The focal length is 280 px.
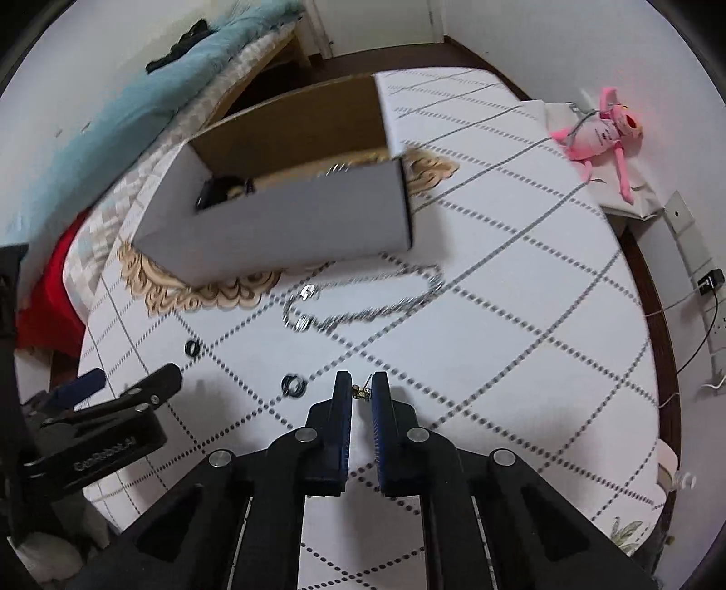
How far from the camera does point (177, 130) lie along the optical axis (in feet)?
1.386

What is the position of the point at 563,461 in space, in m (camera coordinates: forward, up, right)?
(0.102, -0.080, 0.106)

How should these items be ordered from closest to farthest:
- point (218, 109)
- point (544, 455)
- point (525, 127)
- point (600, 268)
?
point (544, 455) → point (600, 268) → point (525, 127) → point (218, 109)

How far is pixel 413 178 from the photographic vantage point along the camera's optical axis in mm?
191

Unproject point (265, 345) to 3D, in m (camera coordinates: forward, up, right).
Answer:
(0.164, -0.023, -0.059)

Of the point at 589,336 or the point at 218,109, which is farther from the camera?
the point at 218,109

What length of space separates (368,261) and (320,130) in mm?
126

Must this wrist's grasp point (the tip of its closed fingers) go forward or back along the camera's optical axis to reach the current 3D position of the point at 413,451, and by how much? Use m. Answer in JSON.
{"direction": "back", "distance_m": 0.059}

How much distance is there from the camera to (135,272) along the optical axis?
234mm

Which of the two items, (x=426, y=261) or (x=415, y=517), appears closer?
(x=415, y=517)

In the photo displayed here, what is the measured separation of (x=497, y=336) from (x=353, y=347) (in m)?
0.079

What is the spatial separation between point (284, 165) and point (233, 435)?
0.221 m

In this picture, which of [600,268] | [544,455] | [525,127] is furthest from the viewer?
[525,127]

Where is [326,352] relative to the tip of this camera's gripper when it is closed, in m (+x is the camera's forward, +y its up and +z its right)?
(0.025, 0.012, -0.020)

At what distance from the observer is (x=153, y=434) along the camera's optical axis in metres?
0.091

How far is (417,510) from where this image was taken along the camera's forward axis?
0.112 meters

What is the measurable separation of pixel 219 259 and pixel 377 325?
11.0 centimetres

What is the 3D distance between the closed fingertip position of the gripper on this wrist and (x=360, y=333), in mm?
34

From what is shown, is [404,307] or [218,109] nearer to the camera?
[404,307]

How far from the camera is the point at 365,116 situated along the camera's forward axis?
7.27 inches

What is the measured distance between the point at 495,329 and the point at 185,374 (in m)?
0.205

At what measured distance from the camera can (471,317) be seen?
0.472 feet

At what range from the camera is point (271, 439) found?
0.141m

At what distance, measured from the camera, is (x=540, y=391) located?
12.0 centimetres

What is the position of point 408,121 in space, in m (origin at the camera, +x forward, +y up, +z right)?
(0.224, 0.180, 0.045)

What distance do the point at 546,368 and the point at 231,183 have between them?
27.9 cm

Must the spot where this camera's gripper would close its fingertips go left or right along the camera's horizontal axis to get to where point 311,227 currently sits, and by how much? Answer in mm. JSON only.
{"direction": "left", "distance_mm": 28}
